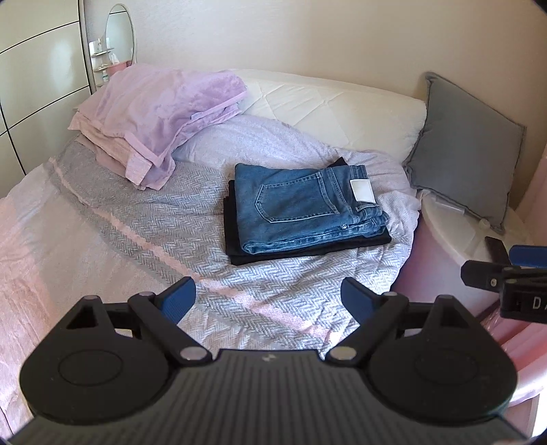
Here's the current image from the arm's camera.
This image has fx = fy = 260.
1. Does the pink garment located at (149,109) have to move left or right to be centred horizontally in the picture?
right
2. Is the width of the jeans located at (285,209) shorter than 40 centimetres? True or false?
True.
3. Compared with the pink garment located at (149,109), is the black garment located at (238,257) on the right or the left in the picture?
right
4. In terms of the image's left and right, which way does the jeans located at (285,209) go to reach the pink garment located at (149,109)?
left
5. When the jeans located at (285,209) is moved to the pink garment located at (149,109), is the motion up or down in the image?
up
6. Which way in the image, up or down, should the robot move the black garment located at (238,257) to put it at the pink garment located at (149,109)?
up
